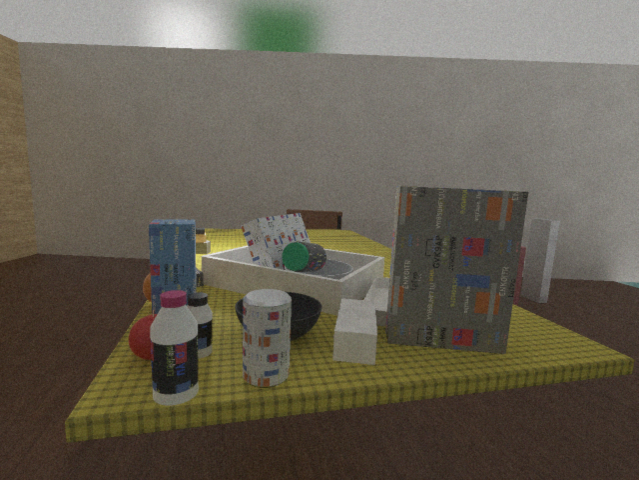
Operator: From where this photo was taken, how far away is the box at (454, 267)?
Robot: About 23.4 inches
Operator: What's the distance to the can at (266, 337) from the camera position?
Robot: About 18.3 inches
Operator: Do you think the jar at (304, 257) or the spot at (501, 328) is closer to the camera?
Robot: The spot at (501, 328)
Operator: Depth of the spot at (254, 270) minus depth of the spot at (474, 309)?
Robot: About 9.3 inches
Operator: How far into the scene is the spot at (182, 225), counting from the camera?
Robot: About 23.4 inches
Operator: does the spot at (153, 317) sit further than 40 inches away from the lens
(Y/N)
Robot: N
Operator: What's the depth to the spot at (328, 377)?
Robot: About 20.2 inches
Operator: How far back from the lens is the spot at (171, 263)?
Robot: About 23.6 inches
